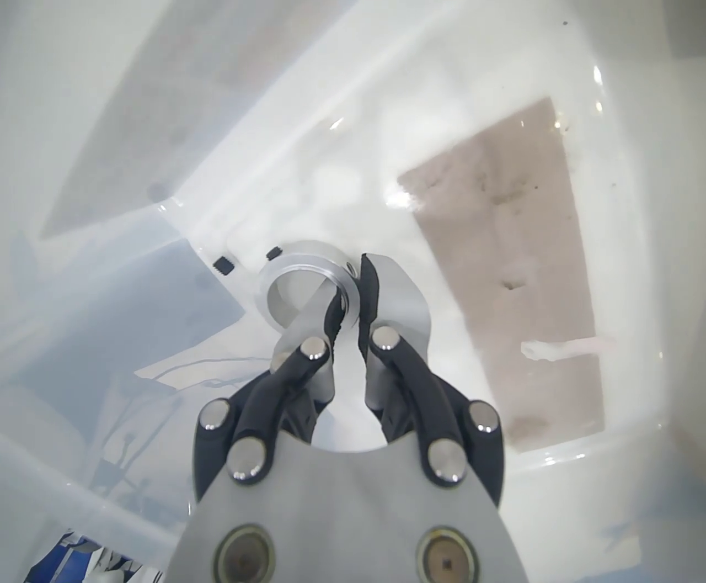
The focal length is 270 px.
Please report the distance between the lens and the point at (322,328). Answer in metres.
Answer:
0.096 m
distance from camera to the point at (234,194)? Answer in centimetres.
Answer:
11.0 cm
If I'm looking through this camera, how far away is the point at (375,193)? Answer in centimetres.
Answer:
10.6 cm
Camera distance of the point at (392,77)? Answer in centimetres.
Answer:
8.6 cm
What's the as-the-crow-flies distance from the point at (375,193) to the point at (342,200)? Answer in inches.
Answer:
0.5 in
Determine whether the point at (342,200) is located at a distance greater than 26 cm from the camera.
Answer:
no
